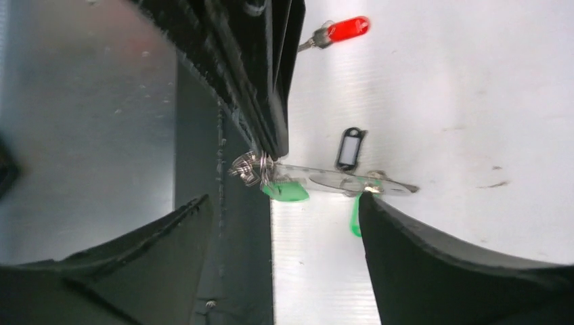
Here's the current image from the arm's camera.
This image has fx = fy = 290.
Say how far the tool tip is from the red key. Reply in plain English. The red key is 26.1cm away.
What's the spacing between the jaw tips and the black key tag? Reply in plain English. Looks like 19.0cm.
